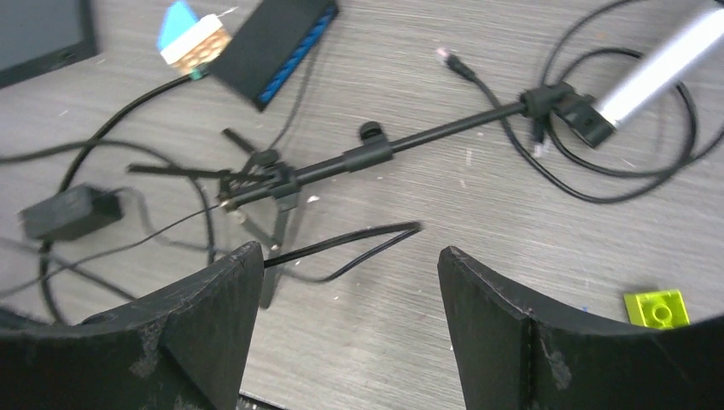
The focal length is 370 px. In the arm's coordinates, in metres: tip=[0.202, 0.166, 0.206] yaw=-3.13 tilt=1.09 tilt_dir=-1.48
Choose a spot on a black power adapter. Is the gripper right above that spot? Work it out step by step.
Black power adapter: pixel (81, 209)
Where the gripper would land: (386, 273)
Gap right in the picture ≈ -0.279 m
Gap up in the picture ≈ 0.058 m
Picture right, in the arm's axes = (cos(yaw), sin(yaw)) = (cos(-3.13), sin(-3.13)) = (-1.000, -0.012)
Picture up, in the arm's axes = (-sin(yaw), cos(yaw)) = (0.012, -1.000)
Move = gap right × picture right + gap up × picture up = -0.279 × (-1.000, -0.012) + 0.058 × (0.012, -1.000) = (0.280, -0.055) m
Target = tip + move = (0.202, 0.166) + (0.280, -0.055) = (0.482, 0.111) m
Length of the move = √(0.280² + (-0.055)²) = 0.285 m
Lined up (within 0.02 m)? 0.285 ≥ 0.02, so no
